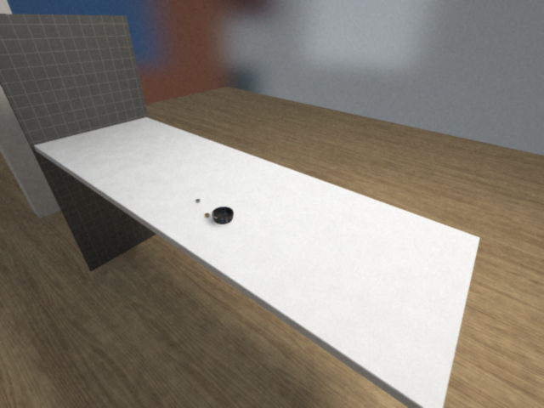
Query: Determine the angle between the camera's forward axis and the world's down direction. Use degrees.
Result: 56 deg.
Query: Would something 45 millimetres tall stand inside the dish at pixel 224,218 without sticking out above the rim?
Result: Nope.
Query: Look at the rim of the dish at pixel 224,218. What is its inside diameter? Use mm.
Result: 65 millimetres.
